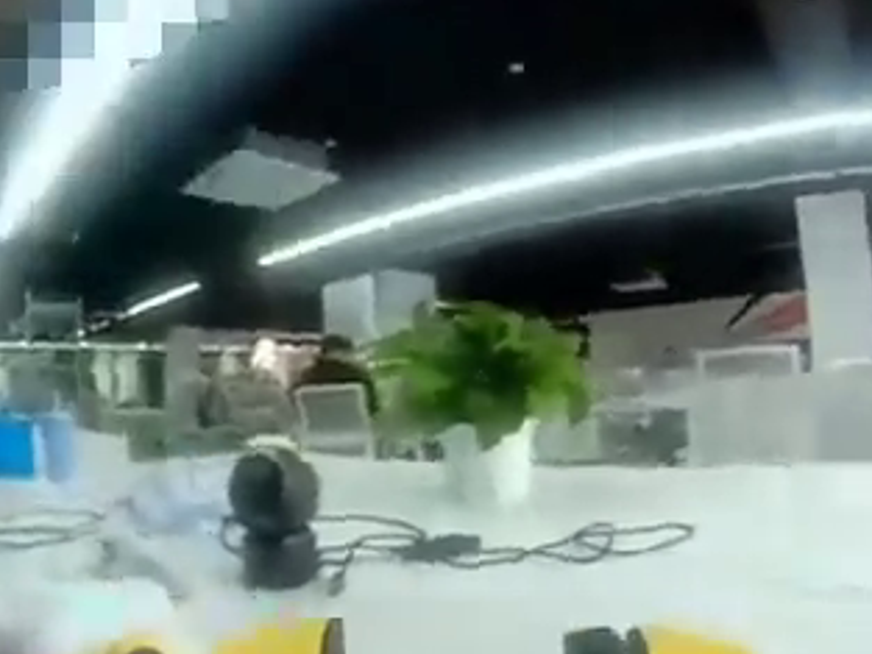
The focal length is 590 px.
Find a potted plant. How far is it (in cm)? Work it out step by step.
Position in the image: (475, 371)
Edges: (435, 435), (555, 332)
Span in the image = √((555 − 435)² + (435 − 332)²) = 158 px
Actual span ≈ 24.7 cm
Depth = focal length × actual span ÷ span in the image = 590 × 24.7 ÷ 158 = 92.2 cm
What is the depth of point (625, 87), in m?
3.397
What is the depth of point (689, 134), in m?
3.820
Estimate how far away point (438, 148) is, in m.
4.101
